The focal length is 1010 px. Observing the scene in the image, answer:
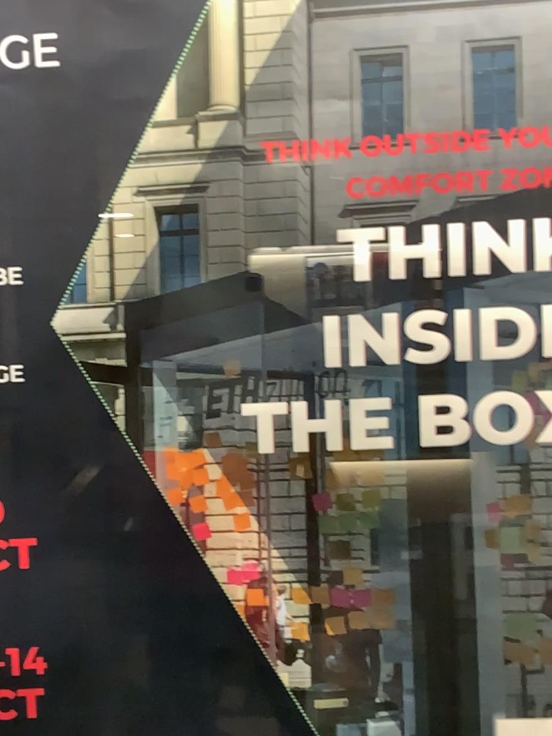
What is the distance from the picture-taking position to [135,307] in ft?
3.21

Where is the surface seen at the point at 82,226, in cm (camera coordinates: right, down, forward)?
(-19, -14, 97)

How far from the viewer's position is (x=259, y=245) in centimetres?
98

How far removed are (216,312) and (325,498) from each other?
0.70 ft

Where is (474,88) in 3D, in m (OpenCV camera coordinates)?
(0.19, -0.27, 0.97)

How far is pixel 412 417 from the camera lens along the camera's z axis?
3.25 feet

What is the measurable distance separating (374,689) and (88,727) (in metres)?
0.29

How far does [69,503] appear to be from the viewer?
999 millimetres

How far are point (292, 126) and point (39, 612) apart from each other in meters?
0.54

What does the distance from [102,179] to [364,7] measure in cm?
30

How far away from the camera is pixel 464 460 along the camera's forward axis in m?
1.00

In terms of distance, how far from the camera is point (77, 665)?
1.01m

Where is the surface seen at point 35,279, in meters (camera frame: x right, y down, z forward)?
(-0.24, -0.09, 0.98)

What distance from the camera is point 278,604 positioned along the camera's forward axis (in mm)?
1005

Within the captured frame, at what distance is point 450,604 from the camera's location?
1.01 meters

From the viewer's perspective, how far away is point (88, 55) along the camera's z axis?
96cm
